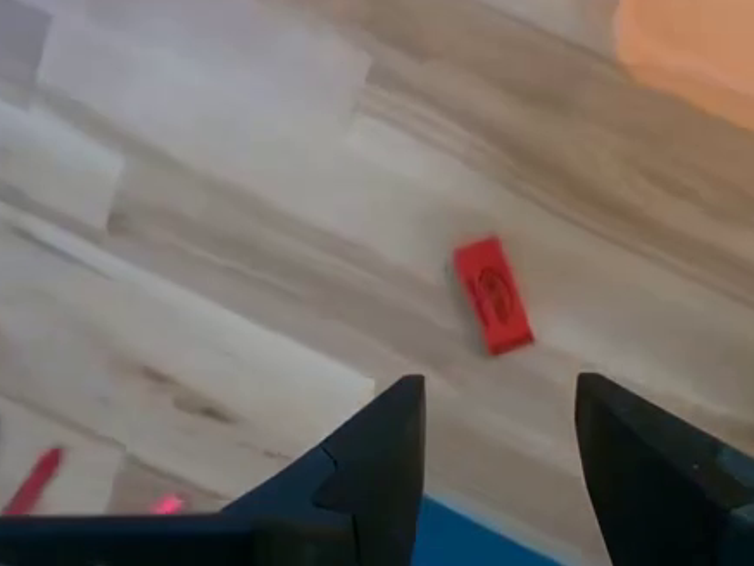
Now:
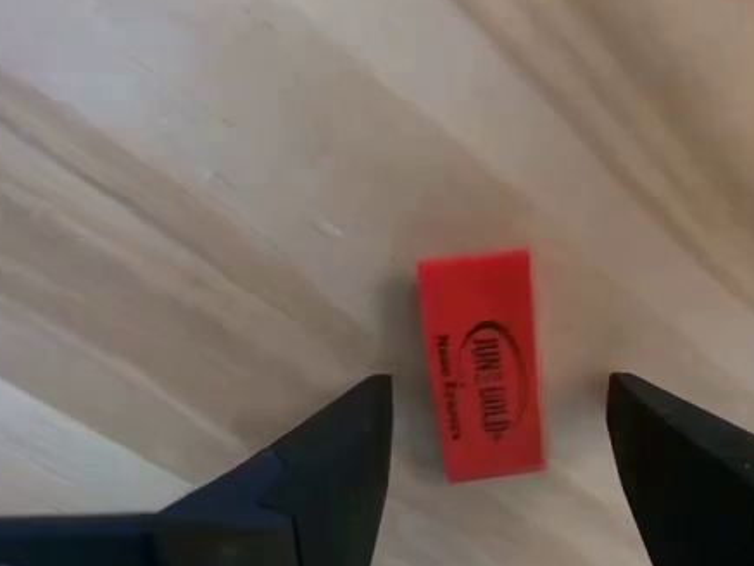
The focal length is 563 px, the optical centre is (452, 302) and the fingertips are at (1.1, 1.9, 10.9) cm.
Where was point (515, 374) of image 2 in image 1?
[505, 290]
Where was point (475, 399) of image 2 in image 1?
[490, 306]
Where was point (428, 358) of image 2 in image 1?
[466, 290]
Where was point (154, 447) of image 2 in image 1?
[358, 362]
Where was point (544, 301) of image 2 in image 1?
[514, 259]
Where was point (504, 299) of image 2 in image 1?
[491, 257]
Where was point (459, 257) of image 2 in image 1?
[470, 244]
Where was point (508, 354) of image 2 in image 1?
[499, 282]
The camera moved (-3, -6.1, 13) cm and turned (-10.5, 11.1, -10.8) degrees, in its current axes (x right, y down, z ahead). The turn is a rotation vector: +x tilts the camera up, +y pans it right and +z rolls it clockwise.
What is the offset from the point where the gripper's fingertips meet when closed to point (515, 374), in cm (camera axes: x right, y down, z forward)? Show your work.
Match in image 1: (505, 290)
Lens distortion: small
Corrected for the turn = (505, 290) rotated by (10.5, -11.1, 10.8) degrees = (407, 186)
Parallax in y = 186 - 374 = -188 px
Pixels from centre = 186 - 302 = -116 px
Depth = (focal length * move down - pixels from centre * move ahead) / parallax = (563 * (-6.1) - (-116) * 13) / (-188) = (-3434.3 - (-1508)) / (-188) = -1926.3 / (-188) = 10.2 cm
Right of the camera = (x - centre x) * depth / focal length = (515 - 452) * 10.2 / 563 = 1.1 cm
Down from the camera = (y - centre y) * depth / focal length = (374 - 302) * 10.2 / 563 = 1.3 cm
Offset = (right, down, depth) - fingertips = (1.1, 1.3, 10.2) - (1.1, 1.9, 10.9) = (0.0, -0.6, -0.7) cm
Between the fingers? yes
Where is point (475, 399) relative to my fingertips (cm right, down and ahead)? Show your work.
Match in image 1: (490, 306)
Lens distortion: small
Corrected for the turn = (490, 306) rotated by (10.5, -11.1, 10.8) degrees = (389, 199)
Parallax in y = 199 - 399 = -200 px
Pixels from centre = 199 - 302 = -103 px
Depth = (focal length * move down - pixels from centre * move ahead) / parallax = (563 * (-6.1) - (-103) * 13) / (-200) = (-3434.3 - (-1339)) / (-200) = -2095.3 / (-200) = 10.5 cm
Right of the camera = (x - centre x) * depth / focal length = (475 - 452) * 10.5 / 563 = 0.4 cm
Down from the camera = (y - centre y) * depth / focal length = (399 - 302) * 10.5 / 563 = 1.8 cm
Offset = (right, down, depth) - fingertips = (0.4, 1.8, 10.5) - (1.1, 1.9, 10.9) = (-0.7, -0.1, -0.4) cm
Between the fingers? yes
